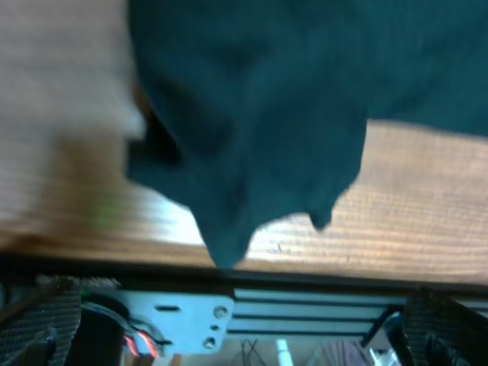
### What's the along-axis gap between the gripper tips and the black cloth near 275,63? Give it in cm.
10.5 cm forward.

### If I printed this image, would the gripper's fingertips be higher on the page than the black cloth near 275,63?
No.

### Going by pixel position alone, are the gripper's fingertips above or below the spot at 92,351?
The gripper's fingertips appear above the spot at 92,351 in the photo.

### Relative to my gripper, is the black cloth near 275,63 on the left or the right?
I'd say right.

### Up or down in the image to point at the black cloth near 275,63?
Head up to aim at the black cloth near 275,63.

